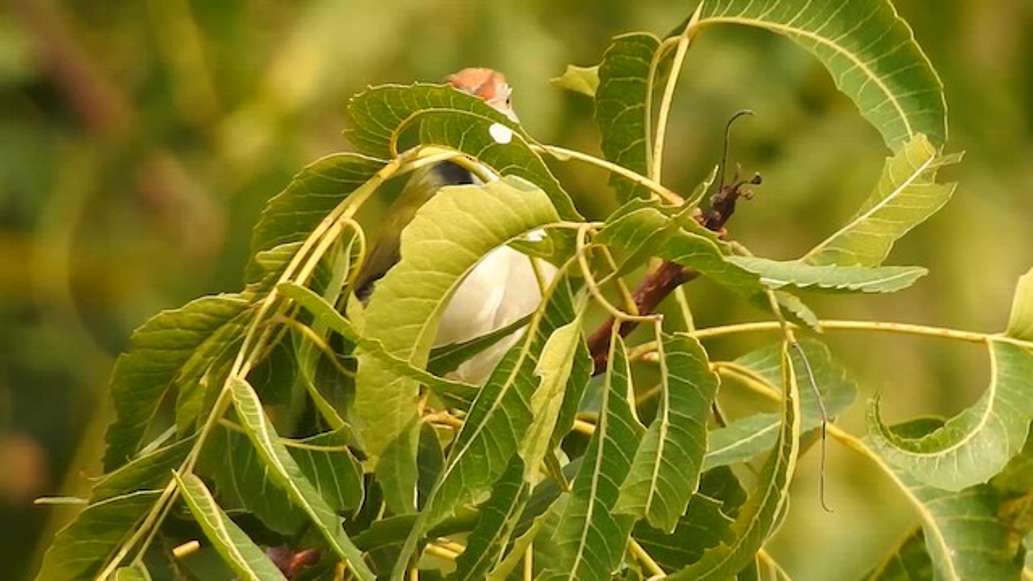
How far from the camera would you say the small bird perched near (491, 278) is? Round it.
about 0.56 m
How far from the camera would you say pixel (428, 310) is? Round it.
about 0.38 m
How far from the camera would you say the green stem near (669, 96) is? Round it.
about 0.44 m
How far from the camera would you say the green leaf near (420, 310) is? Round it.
about 0.38 m
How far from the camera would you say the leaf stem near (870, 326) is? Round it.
about 0.41 m
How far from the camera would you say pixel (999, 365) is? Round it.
about 0.41 m
